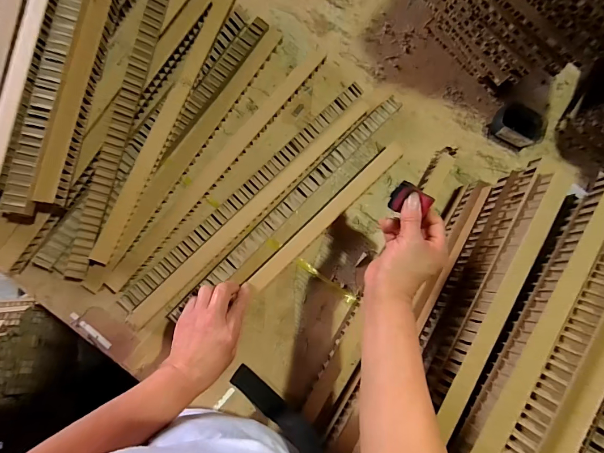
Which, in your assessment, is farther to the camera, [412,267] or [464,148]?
[464,148]

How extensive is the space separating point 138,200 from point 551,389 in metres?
0.553

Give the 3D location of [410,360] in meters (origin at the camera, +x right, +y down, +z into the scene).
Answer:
(0.109, 0.135, 0.346)

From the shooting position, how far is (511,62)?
1.798 ft

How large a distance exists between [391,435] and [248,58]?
55.3 centimetres

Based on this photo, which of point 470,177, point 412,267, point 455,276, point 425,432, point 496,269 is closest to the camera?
point 425,432

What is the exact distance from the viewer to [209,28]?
20.93 inches

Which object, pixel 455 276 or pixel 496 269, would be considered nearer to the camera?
pixel 496 269

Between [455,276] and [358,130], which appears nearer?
[455,276]

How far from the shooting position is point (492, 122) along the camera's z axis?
602 millimetres

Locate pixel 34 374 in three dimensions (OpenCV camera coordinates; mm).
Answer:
(-651, 360, 837)

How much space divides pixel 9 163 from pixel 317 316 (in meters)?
0.454

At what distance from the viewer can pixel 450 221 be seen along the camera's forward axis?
1.786 ft

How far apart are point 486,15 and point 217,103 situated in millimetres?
435

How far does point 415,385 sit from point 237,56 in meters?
0.529

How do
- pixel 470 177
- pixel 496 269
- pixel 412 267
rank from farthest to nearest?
pixel 470 177, pixel 496 269, pixel 412 267

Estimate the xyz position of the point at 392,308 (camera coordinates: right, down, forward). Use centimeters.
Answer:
(9.6, 8.7, 36.6)

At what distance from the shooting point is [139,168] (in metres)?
0.496

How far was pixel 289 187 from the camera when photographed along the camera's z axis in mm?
545

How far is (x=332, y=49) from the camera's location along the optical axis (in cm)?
60.3

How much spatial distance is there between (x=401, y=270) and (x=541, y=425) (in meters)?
0.198

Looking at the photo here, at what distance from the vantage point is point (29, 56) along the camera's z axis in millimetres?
445

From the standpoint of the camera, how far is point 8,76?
1.447 feet
